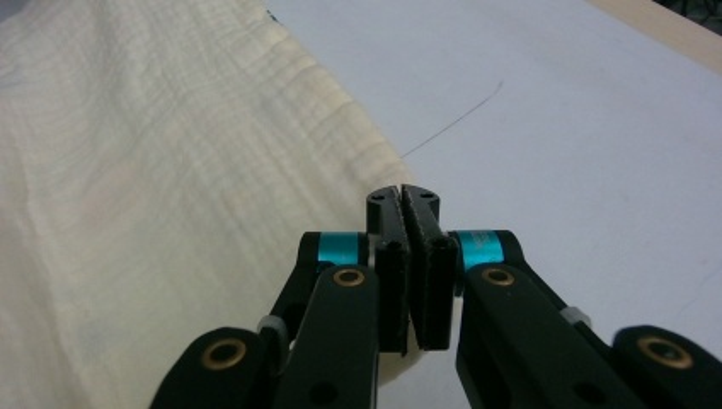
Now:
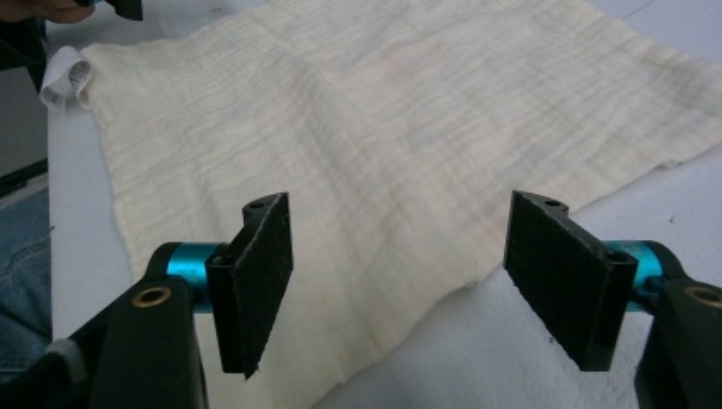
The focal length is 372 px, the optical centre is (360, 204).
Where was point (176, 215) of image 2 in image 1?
out of view
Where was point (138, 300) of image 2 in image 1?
on the gripper
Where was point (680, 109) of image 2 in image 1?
hidden
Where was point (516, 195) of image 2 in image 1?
on the gripper
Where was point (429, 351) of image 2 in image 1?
out of view
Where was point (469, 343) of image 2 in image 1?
out of view
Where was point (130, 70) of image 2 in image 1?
out of view
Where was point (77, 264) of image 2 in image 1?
out of view
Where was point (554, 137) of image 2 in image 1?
hidden
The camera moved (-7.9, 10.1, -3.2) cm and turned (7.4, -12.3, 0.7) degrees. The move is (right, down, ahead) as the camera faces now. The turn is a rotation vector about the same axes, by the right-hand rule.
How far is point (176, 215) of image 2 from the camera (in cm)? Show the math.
Same point in image 1: out of view, so can't triangulate
Depth by eye ~ 17.8 cm
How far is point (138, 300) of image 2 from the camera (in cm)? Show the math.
Same point in image 1: it moves with the camera, so can't triangulate
Depth by eye ~ 6.3 cm
